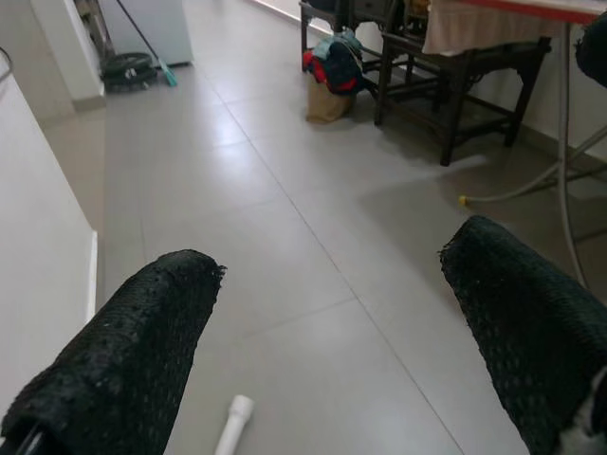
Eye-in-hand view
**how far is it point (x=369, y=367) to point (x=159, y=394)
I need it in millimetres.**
Roughly 978 millimetres.

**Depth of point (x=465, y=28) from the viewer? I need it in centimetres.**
116.2 centimetres.

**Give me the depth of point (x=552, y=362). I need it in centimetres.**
It's about 6.4 centimetres away.

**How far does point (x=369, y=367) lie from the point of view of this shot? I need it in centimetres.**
It's roughly 97.4 centimetres from the lens.

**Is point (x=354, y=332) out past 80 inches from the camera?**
No.

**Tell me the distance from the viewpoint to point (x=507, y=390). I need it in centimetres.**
Somewhere near 7.5 centimetres.

